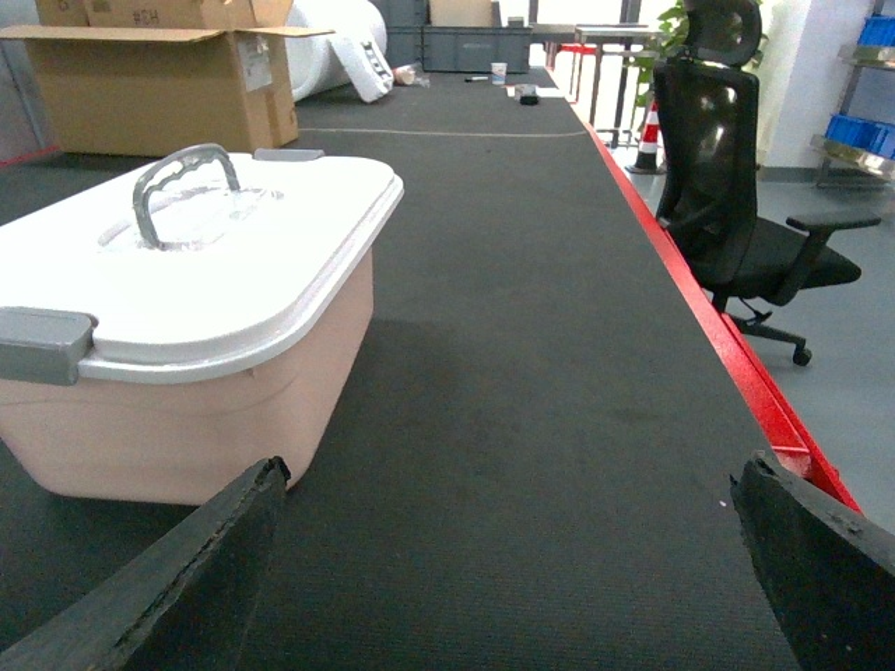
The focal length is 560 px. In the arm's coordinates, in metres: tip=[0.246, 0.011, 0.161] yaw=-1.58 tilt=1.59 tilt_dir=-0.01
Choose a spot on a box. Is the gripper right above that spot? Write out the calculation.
Box: pixel (182, 404)
Going straight down, the gripper lands: below the image
Error right in the image ≈ -0.156 m
Error up in the image ≈ 0.168 m
Image right, in the arm's axes = (cos(yaw), sin(yaw)) = (cos(-1.58), sin(-1.58)) = (-0.009, -1.000)
Image up, in the arm's axes = (-sin(yaw), cos(yaw)) = (1.000, -0.009)
Move = error right · image right + error up · image up = -0.156 · (-0.009, -1.000) + 0.168 · (1.000, -0.009) = (0.169, 0.154) m
Target = tip + move = (0.246, 0.011) + (0.169, 0.154) = (0.415, 0.165) m
Length of the move = √(0.169² + 0.154²) = 0.229 m
Lined up (within 0.02 m)? 0.229 ≥ 0.02, so no
